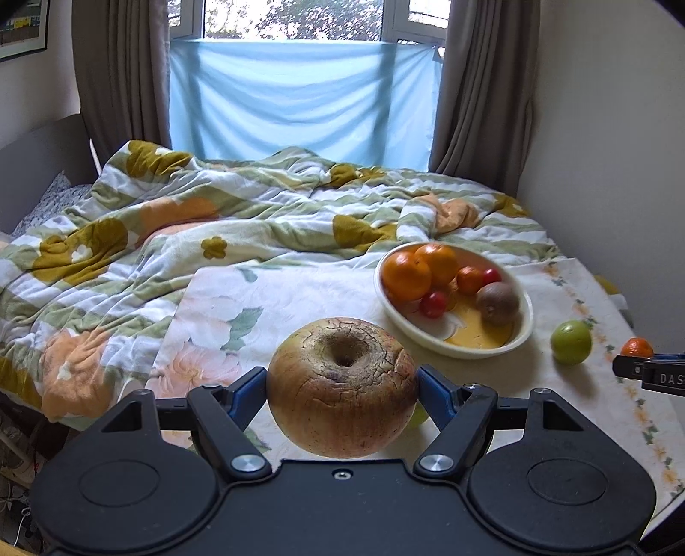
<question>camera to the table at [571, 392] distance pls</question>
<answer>It's roughly 277 mm from the lens.</answer>
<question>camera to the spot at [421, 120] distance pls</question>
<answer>It's roughly 1360 mm from the lens.</answer>
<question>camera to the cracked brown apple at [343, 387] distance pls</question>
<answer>It's roughly 112 mm from the lens.</answer>
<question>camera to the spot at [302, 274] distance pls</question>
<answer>It's roughly 402 mm from the lens.</answer>
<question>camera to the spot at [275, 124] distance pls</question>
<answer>It's roughly 1320 mm from the lens.</answer>
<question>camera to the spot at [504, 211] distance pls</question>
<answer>It's roughly 1046 mm from the lens.</answer>
